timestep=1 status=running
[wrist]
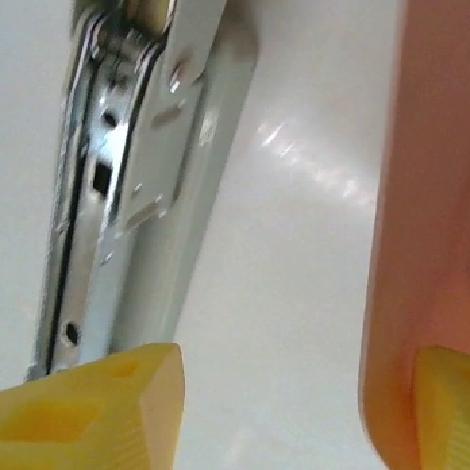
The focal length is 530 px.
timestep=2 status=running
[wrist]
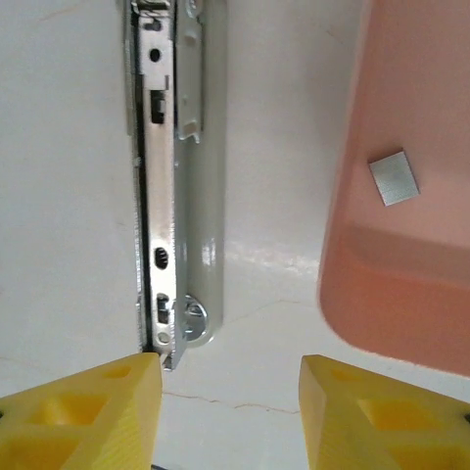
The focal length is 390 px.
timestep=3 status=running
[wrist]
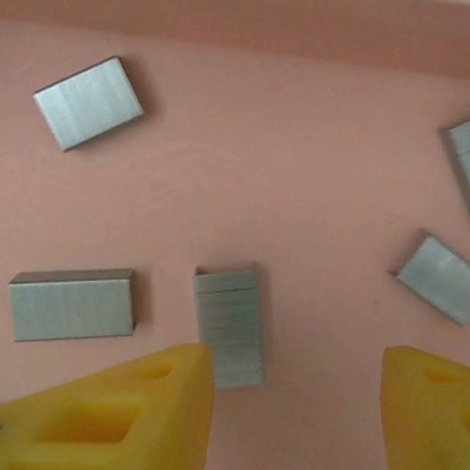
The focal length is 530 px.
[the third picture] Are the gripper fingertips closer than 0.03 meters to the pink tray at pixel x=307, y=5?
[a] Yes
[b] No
b

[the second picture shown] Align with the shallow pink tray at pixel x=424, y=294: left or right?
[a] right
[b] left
a

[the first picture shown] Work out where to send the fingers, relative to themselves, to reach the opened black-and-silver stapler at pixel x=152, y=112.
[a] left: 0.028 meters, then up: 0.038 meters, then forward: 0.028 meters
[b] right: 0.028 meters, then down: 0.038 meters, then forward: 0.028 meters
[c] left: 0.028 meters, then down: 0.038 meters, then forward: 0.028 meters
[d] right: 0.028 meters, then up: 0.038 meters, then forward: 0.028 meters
a

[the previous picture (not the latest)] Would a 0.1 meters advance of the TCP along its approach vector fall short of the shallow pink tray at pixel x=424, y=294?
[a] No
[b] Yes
a

